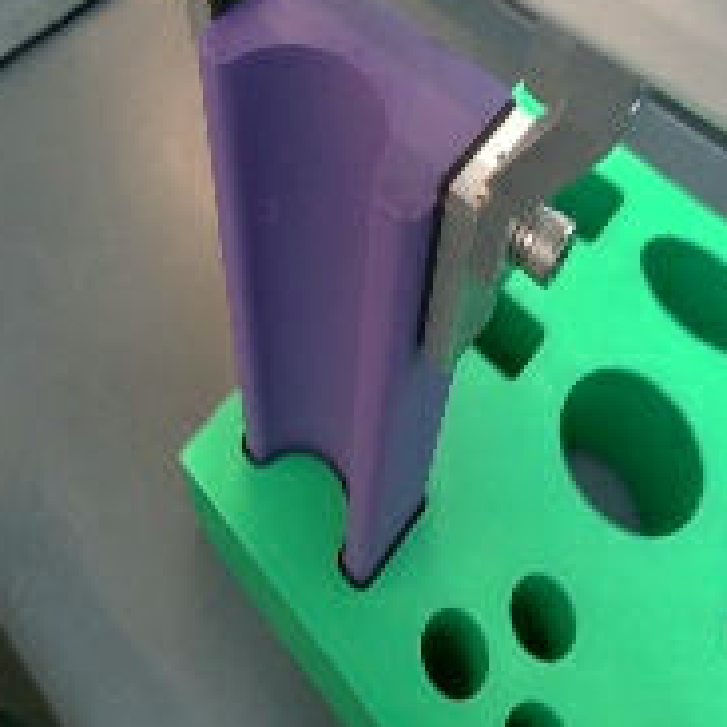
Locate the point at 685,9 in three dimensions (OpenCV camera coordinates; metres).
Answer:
(0.034, -0.029, 0.069)

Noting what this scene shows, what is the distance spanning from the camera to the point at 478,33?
1.371 feet

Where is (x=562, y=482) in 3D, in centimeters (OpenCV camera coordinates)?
(7.0, 3.2, 22.7)

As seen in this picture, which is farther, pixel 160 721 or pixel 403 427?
pixel 160 721

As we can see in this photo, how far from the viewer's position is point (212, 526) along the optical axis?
23.3cm

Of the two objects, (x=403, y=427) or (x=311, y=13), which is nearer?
(x=311, y=13)

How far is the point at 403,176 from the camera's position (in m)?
0.107

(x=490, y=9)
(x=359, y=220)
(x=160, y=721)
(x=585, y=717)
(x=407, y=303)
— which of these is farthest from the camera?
(x=490, y=9)

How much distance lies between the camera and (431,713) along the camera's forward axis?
0.623 ft

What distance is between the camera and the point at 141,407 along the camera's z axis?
281 mm

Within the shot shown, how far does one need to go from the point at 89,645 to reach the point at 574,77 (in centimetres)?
23.0

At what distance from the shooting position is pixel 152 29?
0.394 m

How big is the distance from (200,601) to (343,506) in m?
0.076

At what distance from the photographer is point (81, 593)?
244 millimetres

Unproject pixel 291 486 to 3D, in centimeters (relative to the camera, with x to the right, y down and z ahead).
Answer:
(-2.5, 3.2, 21.6)

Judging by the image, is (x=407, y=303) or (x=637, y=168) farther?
(x=637, y=168)

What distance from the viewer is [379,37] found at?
12.4cm

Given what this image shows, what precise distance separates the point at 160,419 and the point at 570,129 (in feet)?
0.738

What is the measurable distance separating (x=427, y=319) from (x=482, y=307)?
0.011 meters

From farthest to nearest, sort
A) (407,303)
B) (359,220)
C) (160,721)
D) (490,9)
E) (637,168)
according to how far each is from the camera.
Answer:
(490,9)
(637,168)
(160,721)
(359,220)
(407,303)

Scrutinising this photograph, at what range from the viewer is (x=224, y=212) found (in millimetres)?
147

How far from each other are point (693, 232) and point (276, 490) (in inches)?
8.01

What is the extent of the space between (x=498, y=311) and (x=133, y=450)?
167mm
